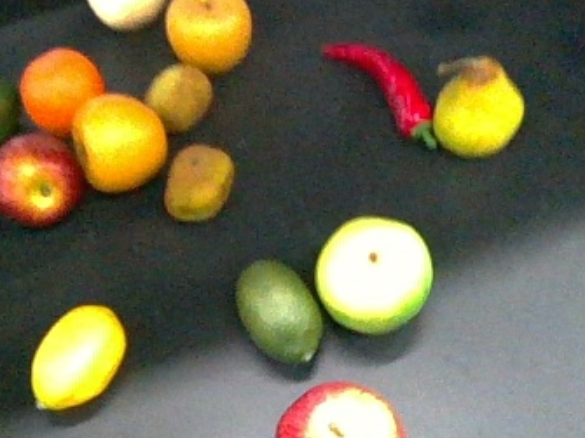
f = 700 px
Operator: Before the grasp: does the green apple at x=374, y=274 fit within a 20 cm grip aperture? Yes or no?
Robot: Yes.
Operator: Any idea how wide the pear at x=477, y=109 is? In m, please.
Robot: I'd estimate 0.08 m.
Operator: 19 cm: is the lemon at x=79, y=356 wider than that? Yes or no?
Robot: No.
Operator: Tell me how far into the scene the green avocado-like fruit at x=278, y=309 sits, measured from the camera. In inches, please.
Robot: Approximately 20 in.
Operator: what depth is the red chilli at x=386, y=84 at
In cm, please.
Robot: 65 cm from the camera.
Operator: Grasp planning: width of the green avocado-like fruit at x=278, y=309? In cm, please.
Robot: Just about 6 cm.
